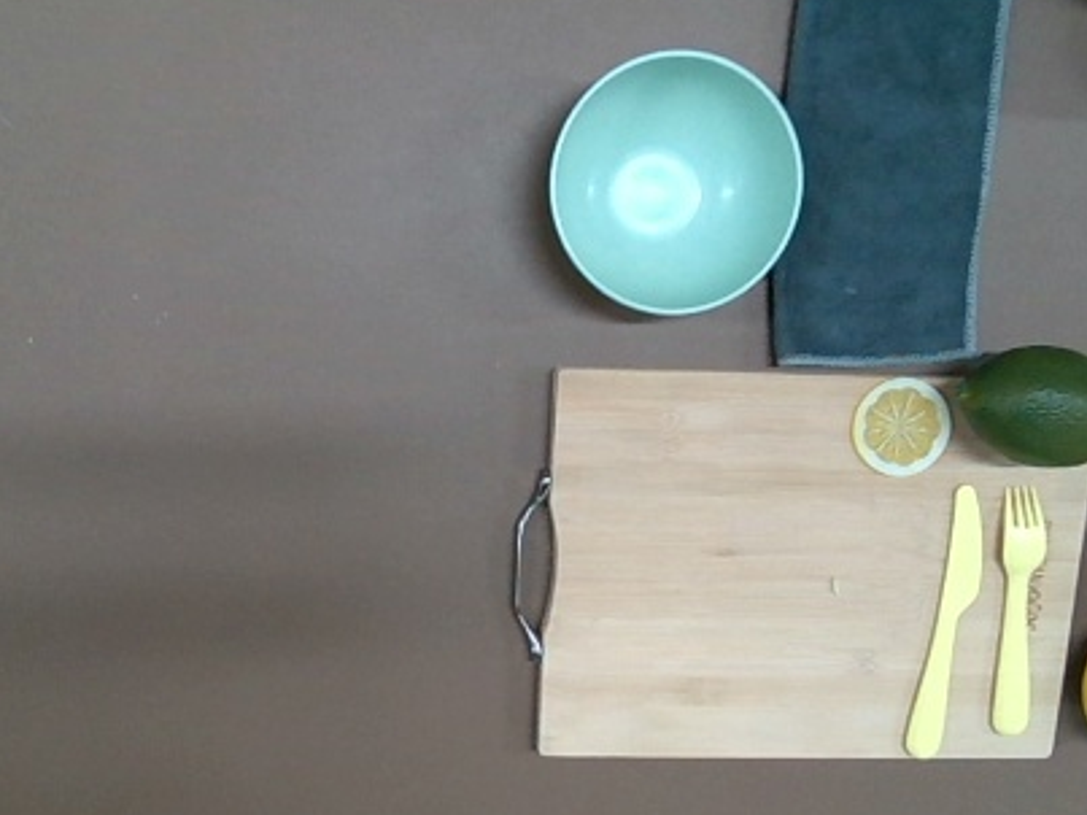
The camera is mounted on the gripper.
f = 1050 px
Answer down or up: on screen, which way is the slice from the cutting board seen at column 745, row 586?
Answer:
up
Quick one: the slice narrower than 3 cm? True or false?
Answer:
false
Tell me which way the cutting board seen at column 745, row 586 should move sideways to be centred in the frame.
Answer:
left
right or left: to end up in the horizontal centre of the frame, which way does the slice move?
Answer:
left
